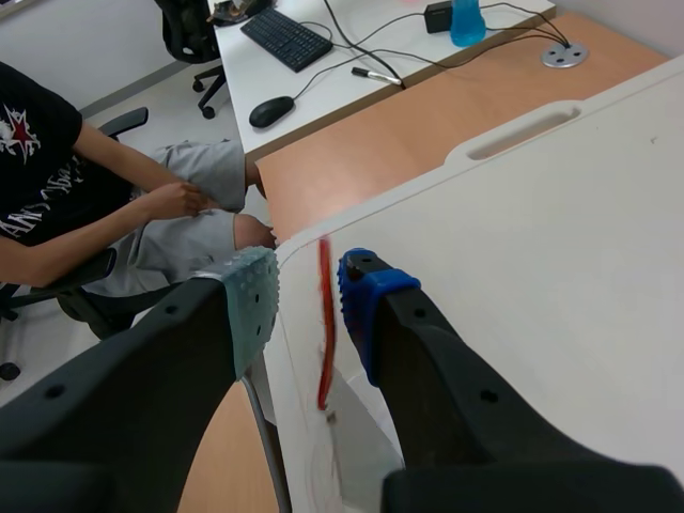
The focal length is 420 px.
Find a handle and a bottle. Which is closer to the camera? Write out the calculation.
Handle: at (554, 114), depth ~ 37.7 cm
Bottle: at (468, 29), depth ~ 82.1 cm
Depths: 37.7 < 82.1
Answer: handle
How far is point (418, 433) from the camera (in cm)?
8.1
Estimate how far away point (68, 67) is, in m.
2.646
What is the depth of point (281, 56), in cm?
102.2
